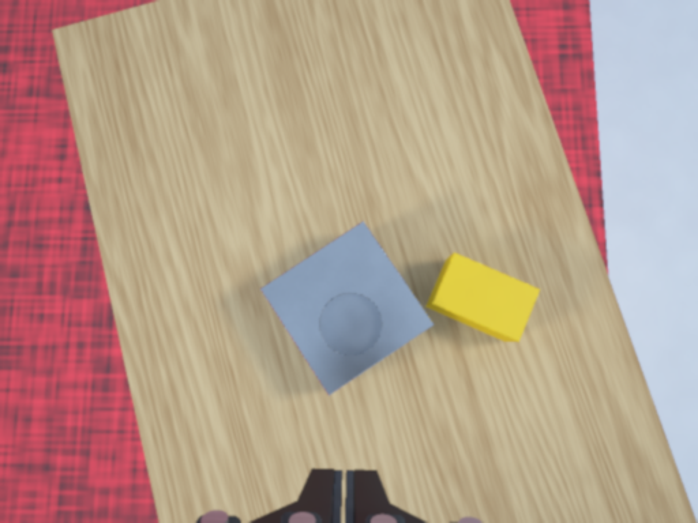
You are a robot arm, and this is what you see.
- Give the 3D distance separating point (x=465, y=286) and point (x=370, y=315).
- 6.0 cm
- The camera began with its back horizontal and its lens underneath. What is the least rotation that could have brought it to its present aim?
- 8 deg
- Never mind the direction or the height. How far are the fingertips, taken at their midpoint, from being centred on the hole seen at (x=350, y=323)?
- 4.0 cm
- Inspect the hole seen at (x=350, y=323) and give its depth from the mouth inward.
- 0.5 cm
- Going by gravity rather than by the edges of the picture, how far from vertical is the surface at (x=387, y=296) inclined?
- 90 deg
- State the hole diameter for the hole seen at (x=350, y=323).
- 3.7 cm
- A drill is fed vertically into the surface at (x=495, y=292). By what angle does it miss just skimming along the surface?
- 90 deg
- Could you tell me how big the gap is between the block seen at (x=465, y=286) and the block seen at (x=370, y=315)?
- 0.7 cm
